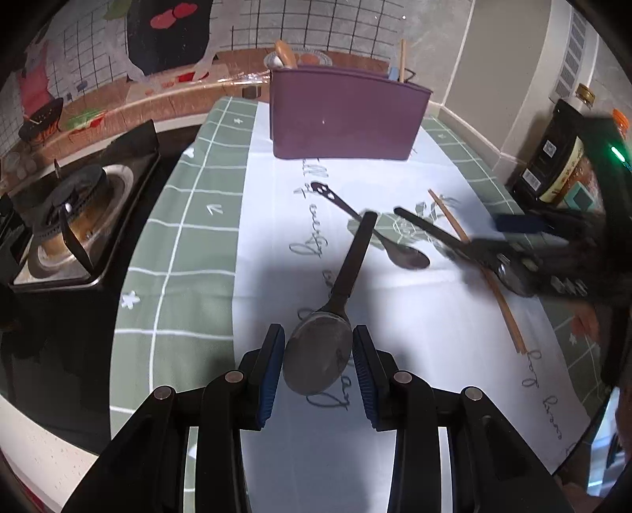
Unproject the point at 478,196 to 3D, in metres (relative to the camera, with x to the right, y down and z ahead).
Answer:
(0.225, -0.099, 0.275)

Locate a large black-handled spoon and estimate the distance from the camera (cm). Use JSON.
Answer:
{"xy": [352, 272], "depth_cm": 17.1}

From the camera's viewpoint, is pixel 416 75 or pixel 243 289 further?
pixel 416 75

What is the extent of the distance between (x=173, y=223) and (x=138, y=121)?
35.8 centimetres

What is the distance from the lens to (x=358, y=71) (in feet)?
0.781

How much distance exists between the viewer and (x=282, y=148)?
244 mm

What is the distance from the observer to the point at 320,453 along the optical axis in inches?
4.14

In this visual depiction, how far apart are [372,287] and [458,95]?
473mm

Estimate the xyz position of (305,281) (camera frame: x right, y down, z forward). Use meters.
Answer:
(-0.008, 0.010, 0.168)

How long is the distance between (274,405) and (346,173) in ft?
0.771

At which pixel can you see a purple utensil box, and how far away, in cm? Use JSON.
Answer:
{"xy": [344, 115], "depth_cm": 22.3}

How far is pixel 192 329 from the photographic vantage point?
12.7cm

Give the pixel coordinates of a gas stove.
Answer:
(75,213)

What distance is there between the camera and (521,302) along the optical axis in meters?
0.178

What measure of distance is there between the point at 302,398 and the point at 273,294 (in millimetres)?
68

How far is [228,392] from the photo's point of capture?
6.4 centimetres

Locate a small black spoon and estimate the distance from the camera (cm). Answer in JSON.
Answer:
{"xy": [407, 255], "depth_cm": 19.5}

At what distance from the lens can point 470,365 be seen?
14.0 cm

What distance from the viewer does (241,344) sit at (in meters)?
0.134

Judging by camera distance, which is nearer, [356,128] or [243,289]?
[243,289]

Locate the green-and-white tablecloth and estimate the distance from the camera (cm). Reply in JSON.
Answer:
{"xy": [178, 253], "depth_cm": 15.9}

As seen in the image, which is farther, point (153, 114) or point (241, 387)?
point (153, 114)
